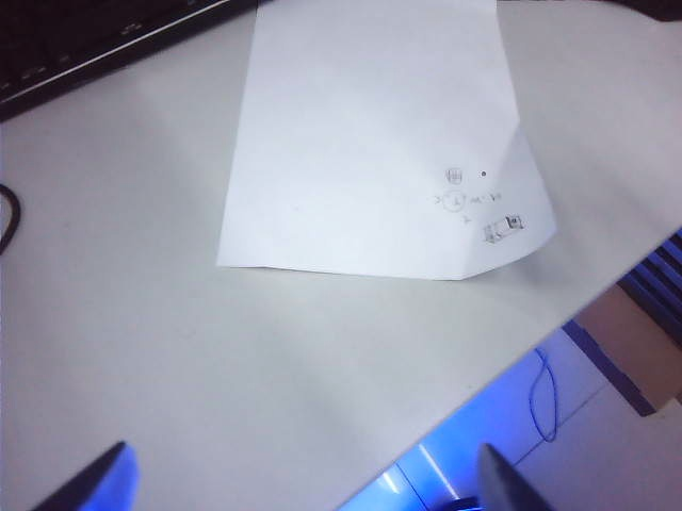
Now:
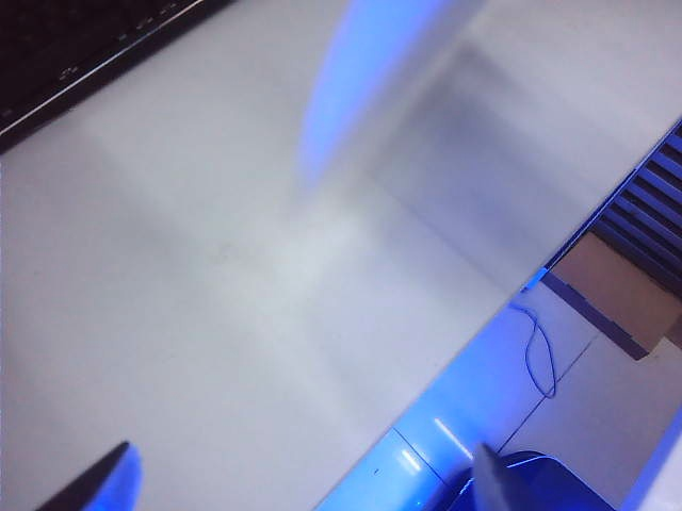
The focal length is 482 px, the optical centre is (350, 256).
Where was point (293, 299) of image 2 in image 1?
[328, 294]
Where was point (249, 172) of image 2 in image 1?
[299, 158]
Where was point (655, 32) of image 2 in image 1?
out of view
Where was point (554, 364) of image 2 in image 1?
[558, 408]
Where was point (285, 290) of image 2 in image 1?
[320, 283]
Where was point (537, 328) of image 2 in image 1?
[545, 368]
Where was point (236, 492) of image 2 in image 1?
[242, 489]
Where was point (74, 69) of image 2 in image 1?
[137, 26]
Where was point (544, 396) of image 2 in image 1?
[542, 439]
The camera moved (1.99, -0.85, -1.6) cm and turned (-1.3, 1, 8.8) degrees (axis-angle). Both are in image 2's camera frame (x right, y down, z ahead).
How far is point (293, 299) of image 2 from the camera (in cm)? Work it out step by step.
Same point in image 1: (328, 294)
Lens distortion: small
With the camera's turn undone = (328, 294) rotated by (1.3, -1, -8.8) degrees = (325, 287)
Parallax in x = 325 − 293 = 32 px
Pixels from centre = 325 − 350 = -25 px
Depth = (focal length × move right − pixels from centre × move ahead) / parallax = (482 × 1.99 − (-25) × (-1.6)) / 32 = (959.18 − 40) / 32 = 919.18 / 32 = 28.7 cm
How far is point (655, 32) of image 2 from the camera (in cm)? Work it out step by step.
Same point in image 1: out of view, so can't triangulate
Estimated depth ≈ 43.9 cm
